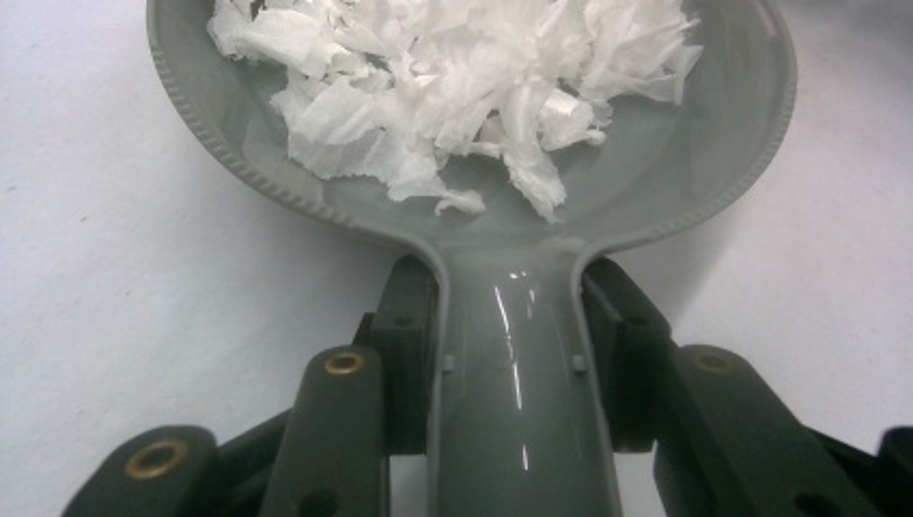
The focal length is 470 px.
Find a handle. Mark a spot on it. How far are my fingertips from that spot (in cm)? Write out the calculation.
Where the fingertips would meet: pixel (499, 285), depth ~ 11.2 cm
Handle: pixel (517, 446), depth ~ 7.1 cm
Ahead = object depth - fingertip depth = 7.1 - 11.2 = -4.1 cm
Right of the fingertips ~ -0.1 cm
Down from the fingertips ~ 2.2 cm
Straight-line distance = sqrt(ahead**2 + right**2 + down**2) = sqrt((-4.1)**2 + (-0.1)**2 + 2.2**2) = 4.7 cm
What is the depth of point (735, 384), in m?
0.062
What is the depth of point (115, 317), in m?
0.124
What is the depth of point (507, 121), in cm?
12.5
